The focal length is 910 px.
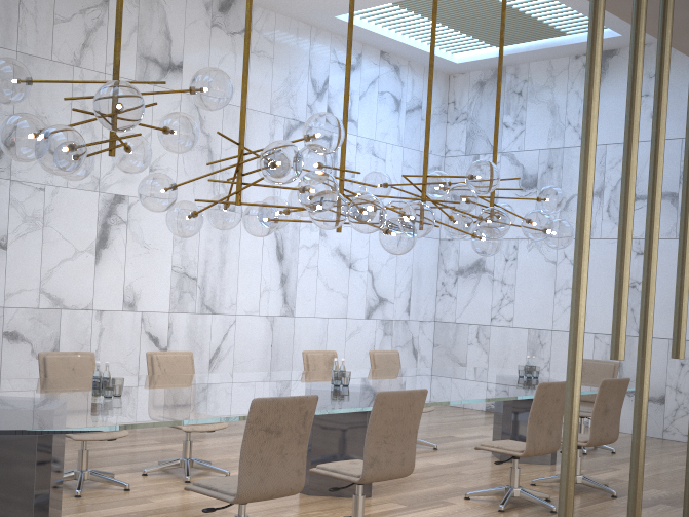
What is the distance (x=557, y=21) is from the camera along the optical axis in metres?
11.6

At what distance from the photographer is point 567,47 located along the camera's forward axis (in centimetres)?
1236

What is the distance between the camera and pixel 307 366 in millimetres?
8868

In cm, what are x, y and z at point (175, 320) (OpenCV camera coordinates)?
(-194, 71, 1033)

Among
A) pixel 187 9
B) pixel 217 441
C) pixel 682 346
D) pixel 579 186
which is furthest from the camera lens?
pixel 187 9

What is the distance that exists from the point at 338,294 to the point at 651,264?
1080 centimetres

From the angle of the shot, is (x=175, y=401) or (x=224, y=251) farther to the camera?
(x=224, y=251)

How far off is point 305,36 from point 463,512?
7.10 metres

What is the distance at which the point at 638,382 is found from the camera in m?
1.58

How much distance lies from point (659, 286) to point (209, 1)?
6517 millimetres

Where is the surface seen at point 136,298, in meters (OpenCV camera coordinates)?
(-2.30, 0.44, 9.94)

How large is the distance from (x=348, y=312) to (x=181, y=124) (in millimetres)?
6699

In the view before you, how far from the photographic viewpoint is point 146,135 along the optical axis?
10029 millimetres

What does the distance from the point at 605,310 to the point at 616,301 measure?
434 inches

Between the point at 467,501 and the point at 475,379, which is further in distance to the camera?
the point at 475,379

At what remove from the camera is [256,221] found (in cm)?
701

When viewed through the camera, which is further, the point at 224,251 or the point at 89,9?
the point at 224,251

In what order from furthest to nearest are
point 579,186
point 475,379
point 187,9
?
point 187,9 → point 475,379 → point 579,186

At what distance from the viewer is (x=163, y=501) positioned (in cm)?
643

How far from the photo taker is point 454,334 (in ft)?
44.9

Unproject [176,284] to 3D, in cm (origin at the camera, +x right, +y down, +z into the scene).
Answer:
(-193, 29, 1034)

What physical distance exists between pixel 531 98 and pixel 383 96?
2.09 m

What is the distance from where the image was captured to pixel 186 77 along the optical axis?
10.4 metres
